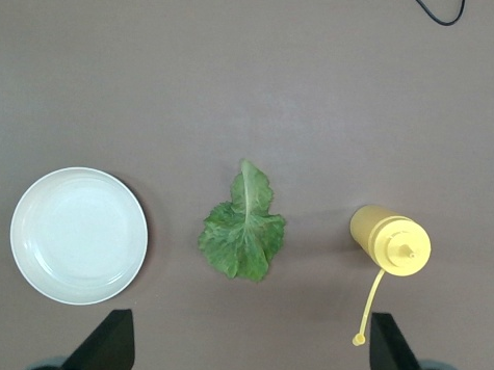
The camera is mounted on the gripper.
If the wrist camera were aimed at the lettuce leaf at column 243, row 231, which way should it pan to aim at the yellow bottle at column 391, row 240, left or right?
Answer: Right.
If the lettuce leaf at column 243, row 231 is to end up where the yellow bottle at column 391, row 240 is now, must it go right or left in the camera view?
Answer: Right.
